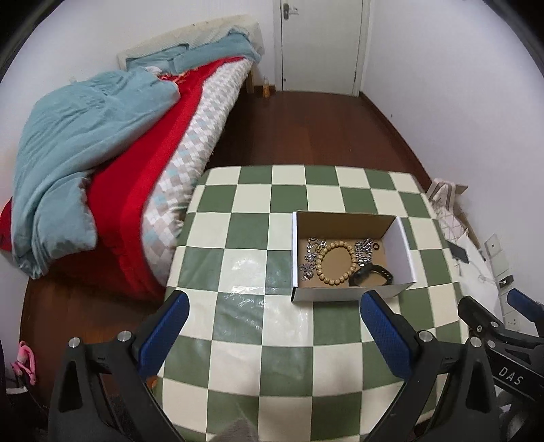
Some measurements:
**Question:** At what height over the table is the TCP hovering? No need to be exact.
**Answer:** 17cm.

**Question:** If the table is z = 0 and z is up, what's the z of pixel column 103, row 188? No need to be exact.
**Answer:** 6cm.

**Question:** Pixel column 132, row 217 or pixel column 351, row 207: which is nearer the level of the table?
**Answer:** Pixel column 351, row 207.

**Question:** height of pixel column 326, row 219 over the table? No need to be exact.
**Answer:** 5cm.

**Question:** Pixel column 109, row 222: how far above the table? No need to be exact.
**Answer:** 4cm.

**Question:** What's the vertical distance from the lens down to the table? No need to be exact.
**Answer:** 30cm.

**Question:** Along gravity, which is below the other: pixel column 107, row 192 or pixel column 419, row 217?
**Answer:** Pixel column 419, row 217.

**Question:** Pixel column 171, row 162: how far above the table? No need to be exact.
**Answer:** 2cm.

